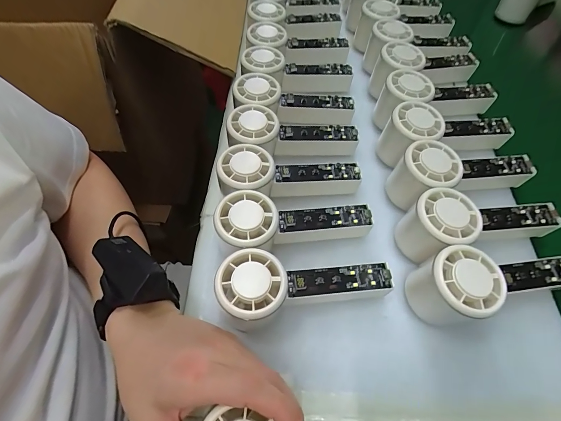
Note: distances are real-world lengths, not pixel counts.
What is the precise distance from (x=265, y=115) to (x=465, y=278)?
24.8 centimetres

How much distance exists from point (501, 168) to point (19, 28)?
0.61 meters

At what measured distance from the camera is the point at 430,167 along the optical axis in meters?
0.31

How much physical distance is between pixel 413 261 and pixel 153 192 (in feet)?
2.06

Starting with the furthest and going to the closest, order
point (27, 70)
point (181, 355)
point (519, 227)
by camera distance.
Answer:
point (27, 70) > point (519, 227) > point (181, 355)

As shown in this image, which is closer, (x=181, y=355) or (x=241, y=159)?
(x=181, y=355)

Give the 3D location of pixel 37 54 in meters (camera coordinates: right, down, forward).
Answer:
(-0.325, -0.208, 0.428)

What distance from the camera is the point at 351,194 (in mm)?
362

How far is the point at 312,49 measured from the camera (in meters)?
0.46

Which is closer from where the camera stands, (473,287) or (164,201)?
(473,287)

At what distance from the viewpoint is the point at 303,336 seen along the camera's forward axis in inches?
11.13

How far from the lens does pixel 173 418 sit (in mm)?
214

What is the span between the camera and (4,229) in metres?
0.22

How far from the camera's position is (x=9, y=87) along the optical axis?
0.29 meters

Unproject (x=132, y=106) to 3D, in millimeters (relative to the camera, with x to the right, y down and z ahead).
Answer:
(-235, -166, 509)

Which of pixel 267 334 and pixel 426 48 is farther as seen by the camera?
pixel 426 48

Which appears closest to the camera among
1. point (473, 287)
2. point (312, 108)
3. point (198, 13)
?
point (473, 287)

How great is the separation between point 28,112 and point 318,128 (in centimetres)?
28.8

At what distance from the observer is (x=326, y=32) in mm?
486

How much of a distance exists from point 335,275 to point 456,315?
0.10 metres

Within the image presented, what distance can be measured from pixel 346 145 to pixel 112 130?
34.5 centimetres

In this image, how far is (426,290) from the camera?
270 millimetres

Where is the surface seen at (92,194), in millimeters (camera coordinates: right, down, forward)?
(-201, -17, 341)
